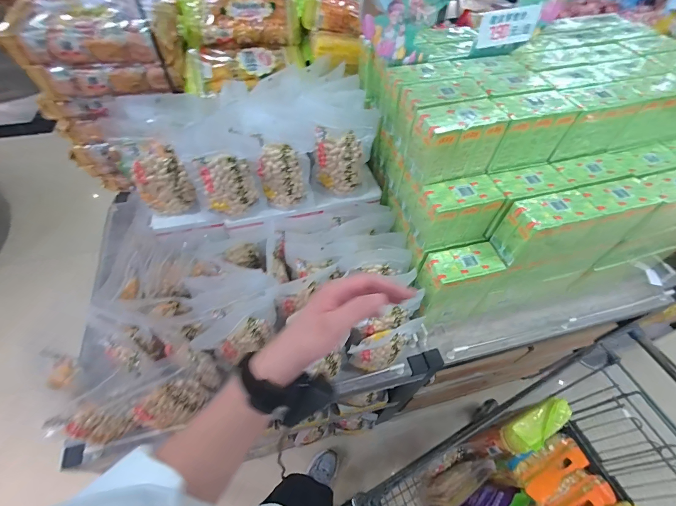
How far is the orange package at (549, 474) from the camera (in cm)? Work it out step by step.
Edges: (524, 490), (577, 445)
Actual size ≈ 17.7 cm
Apparent size = sqrt((577 - 524)^2 + (490 - 445)^2) = 70 px
Focal length ≈ 320 px
Distance = focal length * actual size / apparent size = 320 * 17.7 / 70 = 80.9 cm
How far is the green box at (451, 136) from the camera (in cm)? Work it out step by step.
Edges: (408, 140), (501, 139)
Actual size ≈ 18.1 cm
Apparent size = sqrt((501 - 408)^2 + (140 - 139)^2) = 93 px
Distance = focal length * actual size / apparent size = 320 * 18.1 / 93 = 62.3 cm
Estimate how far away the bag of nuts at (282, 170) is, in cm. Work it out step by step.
Edges: (297, 121), (290, 209)
Actual size ≈ 19.9 cm
Apparent size = sqrt((297 - 290)^2 + (209 - 121)^2) = 88 px
Distance = focal length * actual size / apparent size = 320 * 19.9 / 88 = 72.4 cm
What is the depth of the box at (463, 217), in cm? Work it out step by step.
Edges: (411, 219), (504, 201)
Actual size ≈ 20.0 cm
Apparent size = sqrt((504 - 411)^2 + (219 - 201)^2) = 95 px
Distance = focal length * actual size / apparent size = 320 * 20.0 / 95 = 67.4 cm
